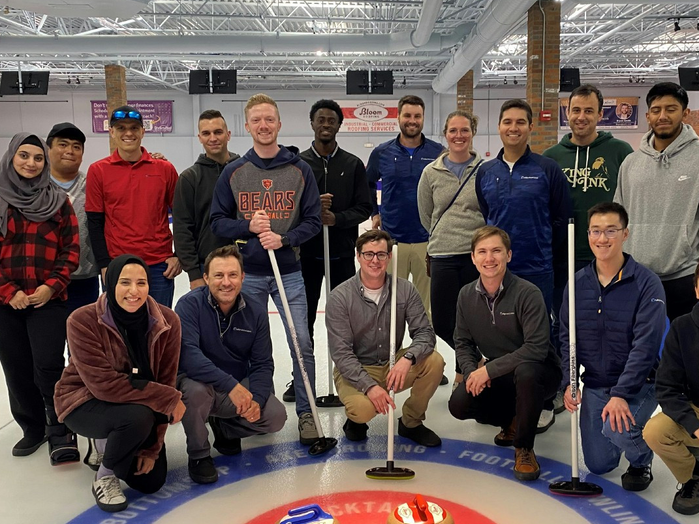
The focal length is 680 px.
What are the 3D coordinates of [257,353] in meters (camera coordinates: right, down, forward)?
(-0.47, 0.47, 3.50)

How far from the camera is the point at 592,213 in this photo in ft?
10.2

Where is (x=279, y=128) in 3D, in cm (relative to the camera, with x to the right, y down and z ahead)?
(-37, -70, 361)

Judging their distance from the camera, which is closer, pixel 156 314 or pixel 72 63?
pixel 156 314

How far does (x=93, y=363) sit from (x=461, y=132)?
2.34 metres

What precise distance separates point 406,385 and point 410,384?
3cm

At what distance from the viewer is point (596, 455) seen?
311 centimetres

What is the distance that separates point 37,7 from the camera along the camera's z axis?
442 inches

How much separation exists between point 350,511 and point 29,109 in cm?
2812

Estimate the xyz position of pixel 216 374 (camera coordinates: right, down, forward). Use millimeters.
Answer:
(-639, 543, 3283)

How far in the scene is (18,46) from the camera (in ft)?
54.8

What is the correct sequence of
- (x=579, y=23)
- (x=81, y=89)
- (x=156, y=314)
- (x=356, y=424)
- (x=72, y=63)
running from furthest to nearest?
1. (x=81, y=89)
2. (x=72, y=63)
3. (x=579, y=23)
4. (x=356, y=424)
5. (x=156, y=314)

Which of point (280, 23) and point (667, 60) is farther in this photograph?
point (667, 60)

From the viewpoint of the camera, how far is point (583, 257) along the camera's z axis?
3756 millimetres

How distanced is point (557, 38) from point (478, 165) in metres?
9.70

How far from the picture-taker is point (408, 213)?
4561 millimetres

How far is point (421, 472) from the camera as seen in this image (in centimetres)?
322

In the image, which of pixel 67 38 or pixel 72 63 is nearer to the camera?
pixel 67 38

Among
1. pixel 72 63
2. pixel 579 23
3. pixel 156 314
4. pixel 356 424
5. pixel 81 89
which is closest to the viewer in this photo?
pixel 156 314

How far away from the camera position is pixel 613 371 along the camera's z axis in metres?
3.11

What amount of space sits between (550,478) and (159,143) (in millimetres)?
25722

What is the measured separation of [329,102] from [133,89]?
24794 mm

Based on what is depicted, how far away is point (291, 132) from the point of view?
87.2 ft
